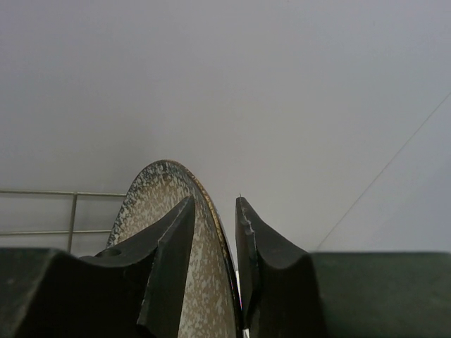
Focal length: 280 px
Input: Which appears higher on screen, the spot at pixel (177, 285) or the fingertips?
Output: the fingertips
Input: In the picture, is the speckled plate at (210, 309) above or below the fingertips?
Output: below
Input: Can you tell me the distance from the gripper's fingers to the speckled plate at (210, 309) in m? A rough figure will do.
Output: ~0.06 meters
